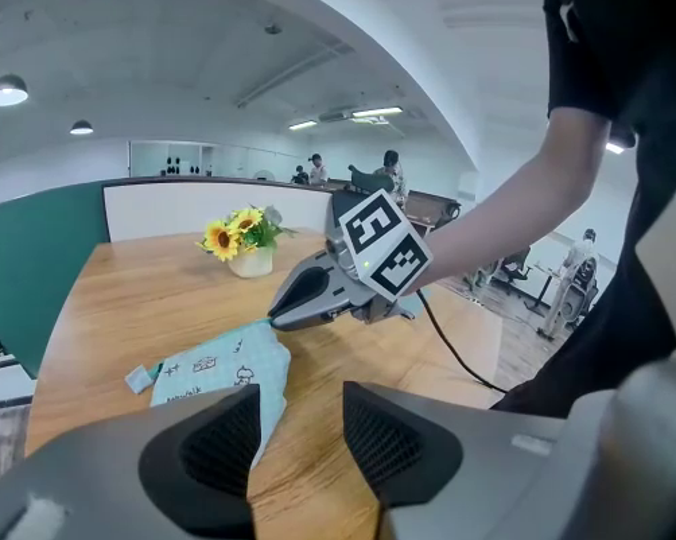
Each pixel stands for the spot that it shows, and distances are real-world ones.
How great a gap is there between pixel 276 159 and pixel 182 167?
265.5 centimetres

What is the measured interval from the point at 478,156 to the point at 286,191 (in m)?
4.28

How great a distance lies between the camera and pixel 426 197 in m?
4.25

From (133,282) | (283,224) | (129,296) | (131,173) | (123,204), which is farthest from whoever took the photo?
(131,173)

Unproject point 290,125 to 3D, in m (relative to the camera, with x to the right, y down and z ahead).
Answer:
(-1.219, -4.123, 5.054)

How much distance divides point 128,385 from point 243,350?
0.18 m

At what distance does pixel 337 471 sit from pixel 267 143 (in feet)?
21.38

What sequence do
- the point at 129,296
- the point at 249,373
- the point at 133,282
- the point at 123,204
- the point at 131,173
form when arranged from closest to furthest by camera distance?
the point at 249,373 → the point at 129,296 → the point at 133,282 → the point at 123,204 → the point at 131,173

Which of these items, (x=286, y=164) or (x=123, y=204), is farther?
(x=286, y=164)

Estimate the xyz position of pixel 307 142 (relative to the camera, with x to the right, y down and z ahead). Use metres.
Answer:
(-0.783, -3.772, 5.443)

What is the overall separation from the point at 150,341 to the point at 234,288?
0.21 meters

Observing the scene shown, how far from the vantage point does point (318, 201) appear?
1137 mm

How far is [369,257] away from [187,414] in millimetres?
166

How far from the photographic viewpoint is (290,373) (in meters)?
0.26

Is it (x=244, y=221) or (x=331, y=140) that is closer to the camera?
(x=244, y=221)

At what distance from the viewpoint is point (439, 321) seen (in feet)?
1.57

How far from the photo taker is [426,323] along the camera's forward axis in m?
0.45

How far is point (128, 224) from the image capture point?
1.655 feet

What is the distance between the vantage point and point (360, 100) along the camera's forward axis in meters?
3.60

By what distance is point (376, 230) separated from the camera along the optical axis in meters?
0.19

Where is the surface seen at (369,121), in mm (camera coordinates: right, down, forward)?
(780, -3252, 4023)

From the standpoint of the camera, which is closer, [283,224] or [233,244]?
[233,244]

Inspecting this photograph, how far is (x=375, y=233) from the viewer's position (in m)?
0.19
